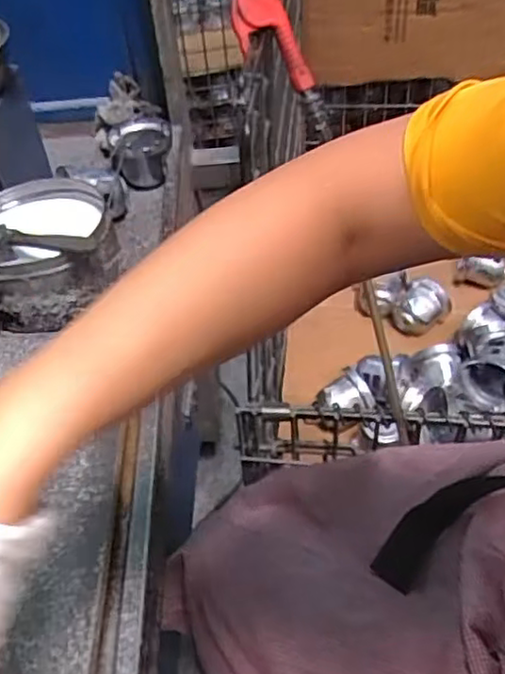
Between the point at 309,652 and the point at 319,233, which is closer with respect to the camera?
the point at 319,233

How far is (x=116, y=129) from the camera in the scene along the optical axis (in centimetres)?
95.6

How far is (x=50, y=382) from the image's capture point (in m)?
0.247

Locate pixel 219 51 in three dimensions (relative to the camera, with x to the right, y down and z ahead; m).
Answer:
(-0.078, -0.689, 1.564)

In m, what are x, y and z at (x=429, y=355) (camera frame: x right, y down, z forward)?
(0.277, 0.028, 1.050)

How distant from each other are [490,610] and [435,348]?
0.615 m

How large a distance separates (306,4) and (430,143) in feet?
3.600

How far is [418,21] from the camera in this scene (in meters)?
1.290

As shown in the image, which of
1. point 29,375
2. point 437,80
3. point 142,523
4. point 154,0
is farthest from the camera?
point 437,80

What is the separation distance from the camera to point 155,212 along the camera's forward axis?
0.934m

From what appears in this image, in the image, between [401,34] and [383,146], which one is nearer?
[383,146]

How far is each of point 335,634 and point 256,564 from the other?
0.078 metres

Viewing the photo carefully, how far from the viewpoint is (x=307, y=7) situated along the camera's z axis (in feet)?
4.057

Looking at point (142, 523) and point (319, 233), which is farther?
point (142, 523)

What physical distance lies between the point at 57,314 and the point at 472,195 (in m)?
0.458

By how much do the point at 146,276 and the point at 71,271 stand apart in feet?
1.130

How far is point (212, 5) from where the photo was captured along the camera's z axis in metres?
1.693

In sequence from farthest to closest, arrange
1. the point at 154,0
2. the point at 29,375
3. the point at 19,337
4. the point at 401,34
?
the point at 401,34 > the point at 154,0 > the point at 19,337 > the point at 29,375

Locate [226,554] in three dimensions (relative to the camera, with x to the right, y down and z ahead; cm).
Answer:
(-2.1, 17.2, 53.7)

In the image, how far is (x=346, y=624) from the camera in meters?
0.485

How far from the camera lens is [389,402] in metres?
1.033

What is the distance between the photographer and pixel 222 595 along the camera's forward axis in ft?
1.685
